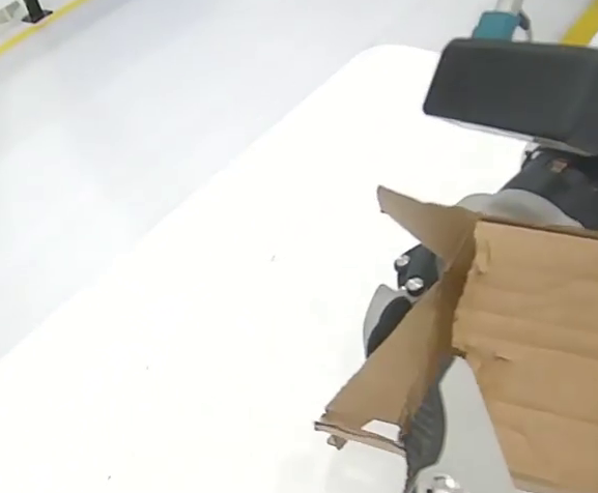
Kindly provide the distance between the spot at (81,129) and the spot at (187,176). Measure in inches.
about 22.7 in
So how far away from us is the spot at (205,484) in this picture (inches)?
about 14.5 in
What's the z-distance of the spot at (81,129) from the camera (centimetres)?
about 194.1 cm
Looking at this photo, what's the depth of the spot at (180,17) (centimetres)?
about 251.8 cm
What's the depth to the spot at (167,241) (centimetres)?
about 56.0 cm
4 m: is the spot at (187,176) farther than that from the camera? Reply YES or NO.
NO
